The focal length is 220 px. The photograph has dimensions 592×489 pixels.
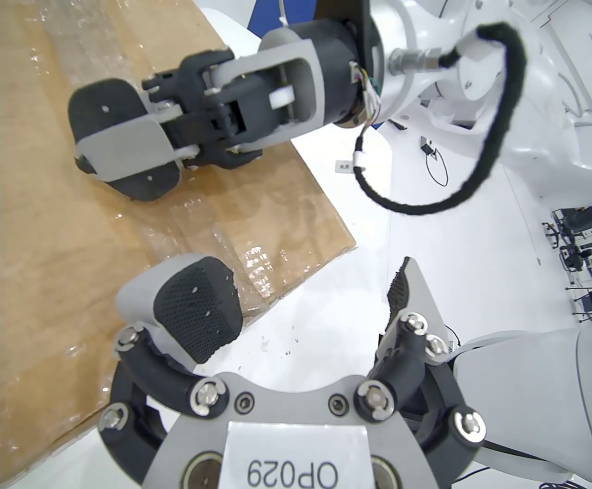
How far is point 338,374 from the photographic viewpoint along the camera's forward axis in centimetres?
32.1

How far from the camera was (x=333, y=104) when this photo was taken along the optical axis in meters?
0.121

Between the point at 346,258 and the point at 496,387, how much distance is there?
0.328 m

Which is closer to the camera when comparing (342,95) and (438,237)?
(342,95)

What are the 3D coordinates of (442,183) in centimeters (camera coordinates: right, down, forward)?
(167.5, -70.4, 232.4)

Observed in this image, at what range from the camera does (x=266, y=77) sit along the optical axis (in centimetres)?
9.9

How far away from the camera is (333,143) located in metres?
0.508

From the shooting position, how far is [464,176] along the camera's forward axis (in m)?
2.664

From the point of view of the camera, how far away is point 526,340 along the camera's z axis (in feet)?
1.089

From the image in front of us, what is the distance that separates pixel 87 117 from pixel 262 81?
0.081 m

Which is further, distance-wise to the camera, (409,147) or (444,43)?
(409,147)

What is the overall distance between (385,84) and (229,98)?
0.092 metres

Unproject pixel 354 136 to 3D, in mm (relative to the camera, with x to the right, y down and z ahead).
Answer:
(173, -287, 562)

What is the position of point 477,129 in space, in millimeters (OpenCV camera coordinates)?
(160, -100, 175)

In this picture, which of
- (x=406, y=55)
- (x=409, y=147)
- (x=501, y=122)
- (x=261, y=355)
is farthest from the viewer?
(x=409, y=147)

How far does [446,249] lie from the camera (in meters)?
1.883

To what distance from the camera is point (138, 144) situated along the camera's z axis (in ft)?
0.317

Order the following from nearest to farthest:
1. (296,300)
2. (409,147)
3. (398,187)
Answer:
(296,300) < (398,187) < (409,147)

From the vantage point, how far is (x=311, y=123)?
4.47 inches

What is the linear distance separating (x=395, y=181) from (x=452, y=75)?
2004 mm

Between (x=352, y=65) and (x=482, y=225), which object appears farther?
(x=482, y=225)

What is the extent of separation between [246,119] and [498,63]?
0.636 ft

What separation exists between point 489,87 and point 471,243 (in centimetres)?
259.2
